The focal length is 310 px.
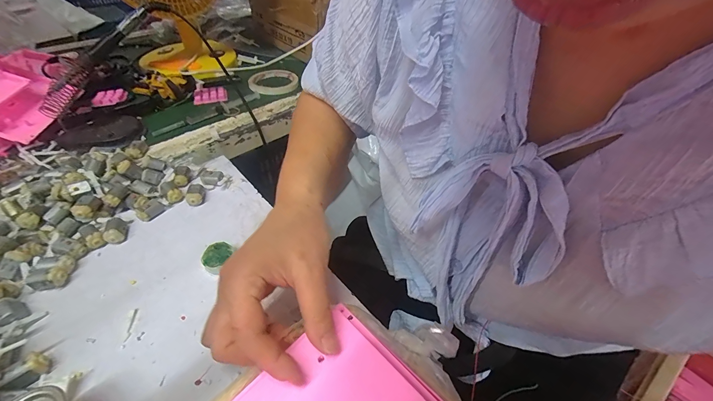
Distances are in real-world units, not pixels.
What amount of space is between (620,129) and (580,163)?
0.025 metres

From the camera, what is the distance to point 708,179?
146 mm

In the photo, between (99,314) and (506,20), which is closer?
(506,20)

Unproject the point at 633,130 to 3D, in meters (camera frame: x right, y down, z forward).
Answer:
(0.141, -0.036, 0.158)

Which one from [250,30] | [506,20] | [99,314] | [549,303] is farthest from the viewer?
[250,30]

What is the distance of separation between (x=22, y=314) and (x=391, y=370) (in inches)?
13.41

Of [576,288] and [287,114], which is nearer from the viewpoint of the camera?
[576,288]

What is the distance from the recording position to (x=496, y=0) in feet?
0.572

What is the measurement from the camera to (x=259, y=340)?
0.630 ft

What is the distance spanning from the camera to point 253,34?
0.805 metres

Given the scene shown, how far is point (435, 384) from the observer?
0.237 meters

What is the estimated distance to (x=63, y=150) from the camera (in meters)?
0.454

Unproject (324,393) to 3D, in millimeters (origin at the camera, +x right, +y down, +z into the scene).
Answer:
(-21, 127, 203)

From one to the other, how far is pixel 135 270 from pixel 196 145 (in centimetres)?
21.0

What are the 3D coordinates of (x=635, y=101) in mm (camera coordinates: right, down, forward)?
(137, -49, 152)

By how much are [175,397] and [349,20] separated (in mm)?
345

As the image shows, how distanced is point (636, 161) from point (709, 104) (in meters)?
0.034

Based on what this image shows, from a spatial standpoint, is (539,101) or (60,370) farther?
(60,370)

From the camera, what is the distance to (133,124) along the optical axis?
0.510 meters

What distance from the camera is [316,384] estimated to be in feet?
0.677

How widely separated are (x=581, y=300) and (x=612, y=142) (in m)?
0.108

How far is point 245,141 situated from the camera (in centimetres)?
52.1

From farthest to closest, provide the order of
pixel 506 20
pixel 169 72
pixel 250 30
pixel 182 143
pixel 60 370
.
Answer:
pixel 250 30 > pixel 169 72 > pixel 182 143 > pixel 60 370 > pixel 506 20
